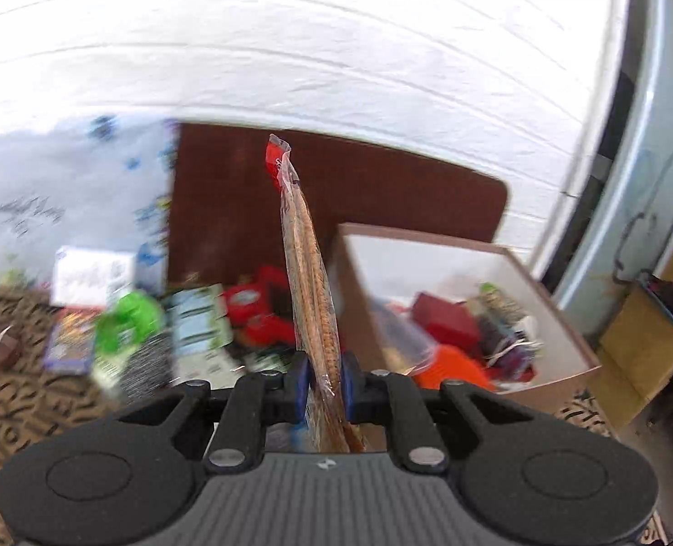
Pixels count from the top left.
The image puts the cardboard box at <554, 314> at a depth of 16.3 inches.
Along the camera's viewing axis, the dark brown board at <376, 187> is 17.1 inches out.
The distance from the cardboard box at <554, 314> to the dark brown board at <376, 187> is 12.4 inches.
